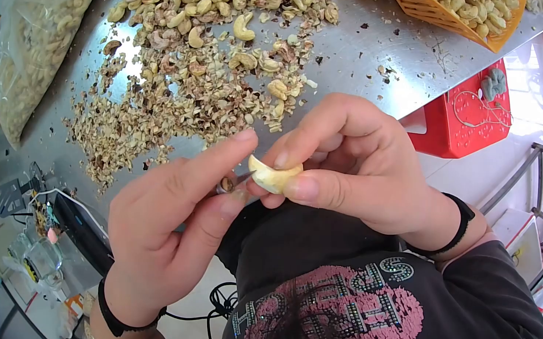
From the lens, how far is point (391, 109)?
0.19 meters

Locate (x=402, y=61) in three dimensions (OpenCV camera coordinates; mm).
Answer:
(125, -106, 174)

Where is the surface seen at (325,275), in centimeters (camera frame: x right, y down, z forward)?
(5.5, 11.2, 21.5)

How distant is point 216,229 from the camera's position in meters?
0.11

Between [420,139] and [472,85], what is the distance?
0.678 feet

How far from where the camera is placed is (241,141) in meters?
0.10

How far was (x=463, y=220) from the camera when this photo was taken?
0.535 ft

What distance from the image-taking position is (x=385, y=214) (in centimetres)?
10.4

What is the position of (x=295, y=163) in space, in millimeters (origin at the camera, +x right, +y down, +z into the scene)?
(11, -3, 102)

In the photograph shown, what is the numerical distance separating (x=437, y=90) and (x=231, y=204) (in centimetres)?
22.6

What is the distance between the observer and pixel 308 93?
194 mm

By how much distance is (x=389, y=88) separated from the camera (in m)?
0.18

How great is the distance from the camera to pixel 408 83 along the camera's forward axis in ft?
0.59

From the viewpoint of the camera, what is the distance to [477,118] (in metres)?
0.36

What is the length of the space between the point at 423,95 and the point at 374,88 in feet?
0.19

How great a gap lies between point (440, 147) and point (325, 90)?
0.42 metres
